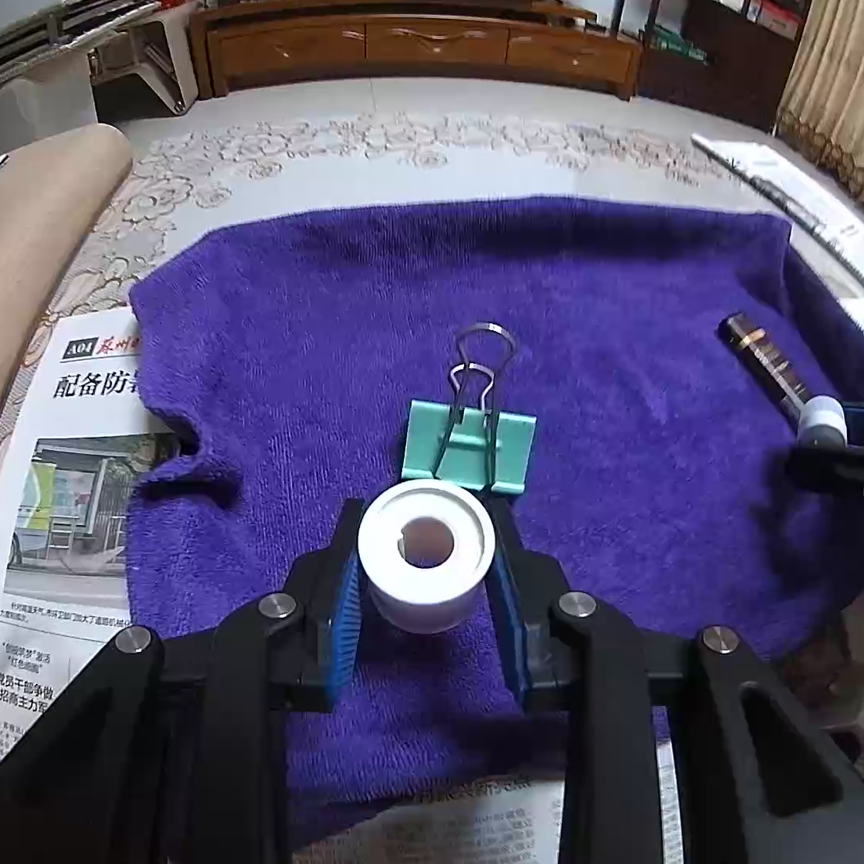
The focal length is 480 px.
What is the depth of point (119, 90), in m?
1.36
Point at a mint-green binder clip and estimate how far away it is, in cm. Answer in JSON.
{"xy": [477, 450], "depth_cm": 15.4}
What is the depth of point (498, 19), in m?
1.46
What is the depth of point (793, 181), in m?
0.40
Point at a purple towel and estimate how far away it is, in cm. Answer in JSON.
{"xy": [290, 344], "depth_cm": 18.8}
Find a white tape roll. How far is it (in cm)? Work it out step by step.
Location: (425, 538)
Opposite edges: (359, 528), (481, 580)
Size in the image = sqrt((481 - 359)^2 + (580 - 528)^2) = 133 px
Real size: about 2.7 cm
Depth = focal length * real size / size in the image = 480 * 2.7 / 133 = 9.7 cm
